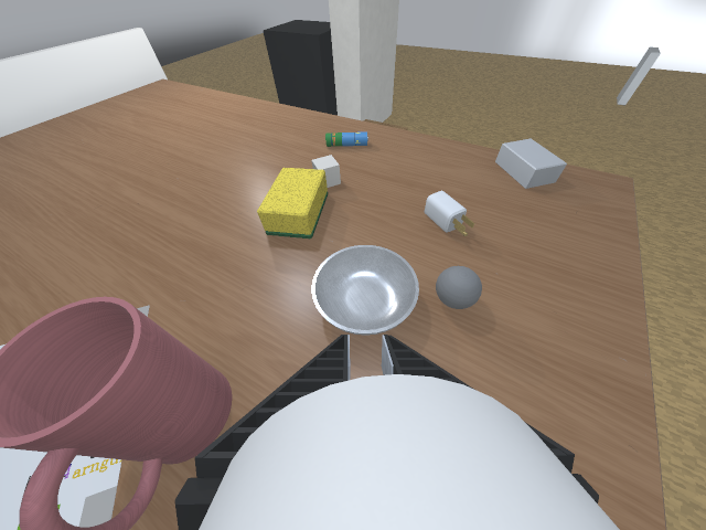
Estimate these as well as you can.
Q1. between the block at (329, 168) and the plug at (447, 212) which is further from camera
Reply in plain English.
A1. The block is the farther one.

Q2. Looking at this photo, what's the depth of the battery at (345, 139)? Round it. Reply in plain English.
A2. Roughly 45 centimeters.

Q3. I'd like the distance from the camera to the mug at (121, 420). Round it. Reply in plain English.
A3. About 12 centimeters from the camera.

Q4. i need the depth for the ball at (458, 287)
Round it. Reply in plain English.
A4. Depth: 23 centimeters.

